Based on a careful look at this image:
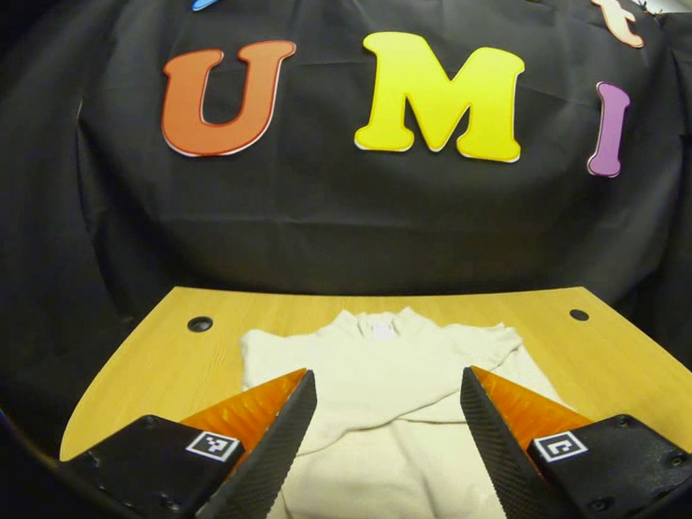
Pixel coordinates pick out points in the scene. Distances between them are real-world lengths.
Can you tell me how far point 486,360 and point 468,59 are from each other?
0.617 meters

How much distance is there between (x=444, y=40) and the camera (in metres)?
0.403

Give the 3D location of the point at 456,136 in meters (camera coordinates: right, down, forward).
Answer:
(0.202, -0.265, 0.493)

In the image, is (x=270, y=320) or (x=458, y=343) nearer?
(x=458, y=343)

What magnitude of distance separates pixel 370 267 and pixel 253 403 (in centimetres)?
52.6

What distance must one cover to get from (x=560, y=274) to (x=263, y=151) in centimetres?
78.0

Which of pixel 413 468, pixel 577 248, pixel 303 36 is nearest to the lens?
pixel 413 468

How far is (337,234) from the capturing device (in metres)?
0.592

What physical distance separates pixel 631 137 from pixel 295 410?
928mm

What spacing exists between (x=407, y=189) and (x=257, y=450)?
539mm

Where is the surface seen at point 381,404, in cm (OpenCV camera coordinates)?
(3.6, 20.1, 32.5)

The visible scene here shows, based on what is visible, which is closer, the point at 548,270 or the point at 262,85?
the point at 262,85

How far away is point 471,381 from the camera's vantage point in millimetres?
120

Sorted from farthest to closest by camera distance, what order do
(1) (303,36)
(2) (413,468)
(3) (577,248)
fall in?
(3) (577,248)
(1) (303,36)
(2) (413,468)

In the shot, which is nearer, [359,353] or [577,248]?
[359,353]

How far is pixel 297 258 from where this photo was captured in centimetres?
62.0

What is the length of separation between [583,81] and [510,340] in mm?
669

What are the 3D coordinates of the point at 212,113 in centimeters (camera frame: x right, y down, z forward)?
(-28.4, -32.4, 49.7)

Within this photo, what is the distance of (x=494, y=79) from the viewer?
43.0cm

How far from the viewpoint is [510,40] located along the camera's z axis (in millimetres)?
385

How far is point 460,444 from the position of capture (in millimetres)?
250

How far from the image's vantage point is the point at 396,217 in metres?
0.572

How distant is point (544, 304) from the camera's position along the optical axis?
572 millimetres
